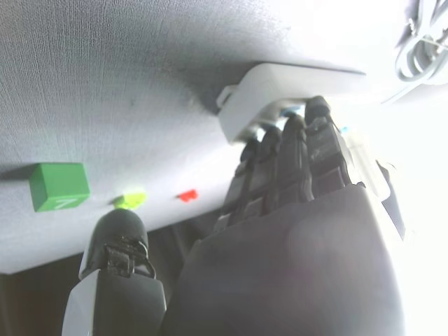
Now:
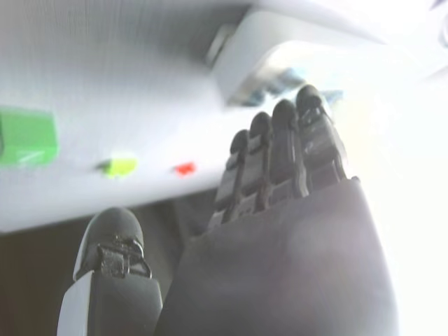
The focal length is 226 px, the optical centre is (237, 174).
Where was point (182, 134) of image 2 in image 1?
[188, 167]
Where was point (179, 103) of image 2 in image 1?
[188, 145]
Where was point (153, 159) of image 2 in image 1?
[161, 190]
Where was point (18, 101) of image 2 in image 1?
[57, 157]
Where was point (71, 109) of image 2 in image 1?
[99, 159]
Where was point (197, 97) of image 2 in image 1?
[204, 138]
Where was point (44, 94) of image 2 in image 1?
[79, 150]
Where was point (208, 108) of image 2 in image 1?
[212, 145]
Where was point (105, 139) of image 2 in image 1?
[122, 179]
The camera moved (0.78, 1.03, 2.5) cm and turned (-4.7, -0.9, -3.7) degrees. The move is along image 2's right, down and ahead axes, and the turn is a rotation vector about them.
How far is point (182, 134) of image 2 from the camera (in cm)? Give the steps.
Match in image 1: (188, 167)
Lens distortion: small
Corrected for the turn = (188, 167) rotated by (4.7, 0.9, 3.7) degrees = (193, 145)
Parallax in x = 193 − 182 = 11 px
Pixels from centre = 193 − 237 = -44 px
Depth = (focal length × move right − pixels from centre × move ahead) / parallax = (226 × 0.78 − (-44) × 2.5) / 11 = (176.28 − (-110)) / 11 = 286.28 / 11 = 26.0 cm
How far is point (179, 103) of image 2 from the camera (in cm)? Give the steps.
Match in image 1: (188, 145)
Lens distortion: small
Corrected for the turn = (188, 145) rotated by (4.7, 0.9, 3.7) degrees = (194, 123)
Parallax in y = 123 − 103 = 20 px
Pixels from centre = 123 − 174 = -51 px
Depth = (focal length × move down − pixels from centre × move ahead) / parallax = (226 × 1.03 − (-51) × 2.5) / 20 = (232.78 − (-127.5)) / 20 = 360.28 / 20 = 18.0 cm
